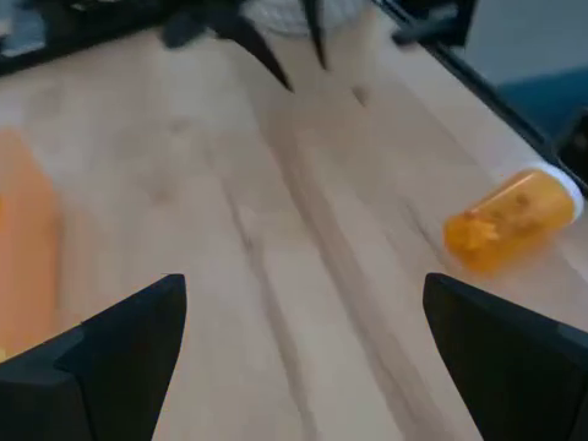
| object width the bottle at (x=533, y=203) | 3.9 cm |
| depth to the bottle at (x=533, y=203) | 22.6 cm |
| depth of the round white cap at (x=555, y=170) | 23.4 cm |
